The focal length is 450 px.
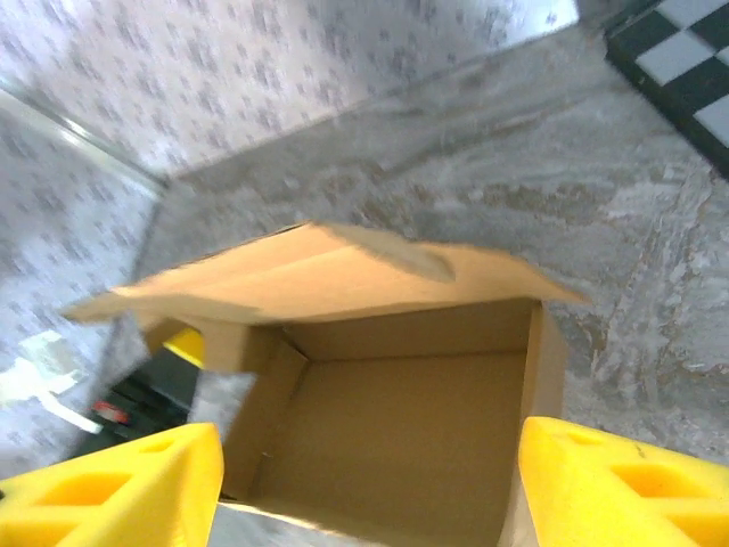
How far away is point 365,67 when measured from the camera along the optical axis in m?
0.572

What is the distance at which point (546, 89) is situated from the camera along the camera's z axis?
467 mm

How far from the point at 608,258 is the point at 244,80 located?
0.512 metres

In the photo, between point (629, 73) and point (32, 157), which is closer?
point (629, 73)

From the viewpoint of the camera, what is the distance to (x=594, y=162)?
40.8 centimetres

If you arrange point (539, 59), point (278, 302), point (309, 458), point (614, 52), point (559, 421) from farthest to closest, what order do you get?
point (539, 59) > point (614, 52) > point (309, 458) > point (278, 302) > point (559, 421)

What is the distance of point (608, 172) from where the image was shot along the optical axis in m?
0.396

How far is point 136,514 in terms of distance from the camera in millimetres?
62

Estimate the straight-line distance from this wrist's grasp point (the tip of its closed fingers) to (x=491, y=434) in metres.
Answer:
0.242

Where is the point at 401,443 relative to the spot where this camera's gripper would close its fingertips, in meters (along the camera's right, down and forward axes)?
(0.026, 0.095, 0.248)

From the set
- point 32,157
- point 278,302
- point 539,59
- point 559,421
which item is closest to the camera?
point 559,421

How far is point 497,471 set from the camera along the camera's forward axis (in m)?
0.292

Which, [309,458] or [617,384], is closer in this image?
[617,384]

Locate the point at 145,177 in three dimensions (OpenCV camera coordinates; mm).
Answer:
(-416, -182, 833)

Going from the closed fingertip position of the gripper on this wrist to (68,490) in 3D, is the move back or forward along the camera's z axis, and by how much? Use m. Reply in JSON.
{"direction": "back", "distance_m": 0.024}

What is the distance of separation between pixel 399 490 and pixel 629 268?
250 mm

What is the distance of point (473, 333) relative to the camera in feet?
1.048

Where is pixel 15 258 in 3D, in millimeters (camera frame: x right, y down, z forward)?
(-525, -24, 658)

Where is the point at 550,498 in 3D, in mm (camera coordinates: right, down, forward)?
(34, 41, 80)

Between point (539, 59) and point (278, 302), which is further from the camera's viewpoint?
point (539, 59)

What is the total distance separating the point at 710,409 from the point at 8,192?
877 millimetres

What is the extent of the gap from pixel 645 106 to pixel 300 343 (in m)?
0.386

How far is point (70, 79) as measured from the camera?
25.41 inches

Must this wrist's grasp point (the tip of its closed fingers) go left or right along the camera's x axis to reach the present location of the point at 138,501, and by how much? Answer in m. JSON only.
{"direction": "left", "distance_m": 0.034}

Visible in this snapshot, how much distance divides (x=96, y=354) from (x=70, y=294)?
108mm

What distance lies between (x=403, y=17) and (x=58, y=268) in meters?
0.639

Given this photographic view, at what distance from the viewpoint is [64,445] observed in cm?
68.2
